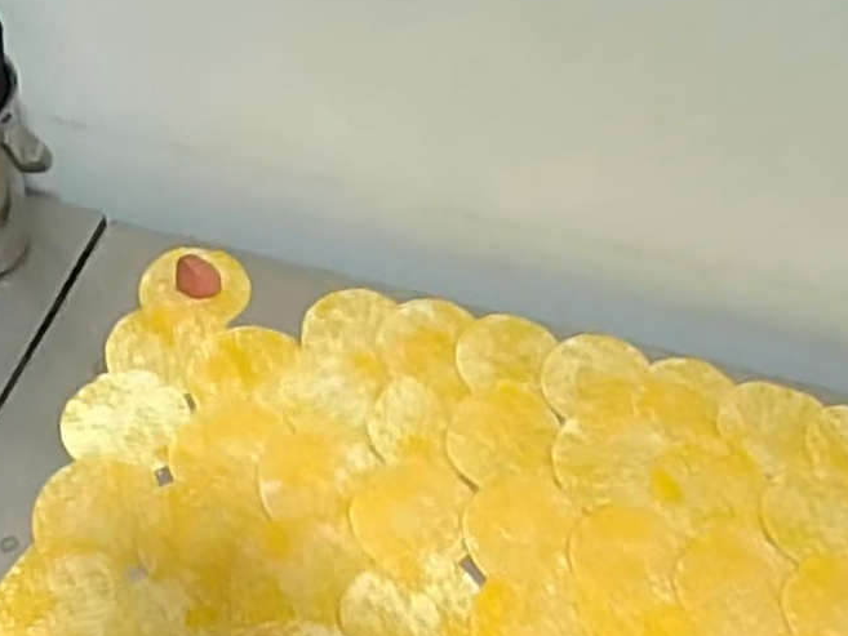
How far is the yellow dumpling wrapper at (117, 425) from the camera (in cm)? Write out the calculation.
Edge pixels: (59, 419), (189, 419)
Actual size: about 8.8 cm
Size in pixels = 189 - 59 = 130 px
Focal length: about 1030 px
Depth = focal length * actual size / size in pixels = 1030 * 8.8 / 130 = 69.7 cm
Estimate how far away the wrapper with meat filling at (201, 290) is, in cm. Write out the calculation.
Edge pixels: (142, 274), (251, 293)
Actual size: about 8.2 cm
Size in pixels = sqrt((251 - 142)^2 + (293 - 274)^2) = 111 px
Depth = focal length * actual size / size in pixels = 1030 * 8.2 / 111 = 76.1 cm
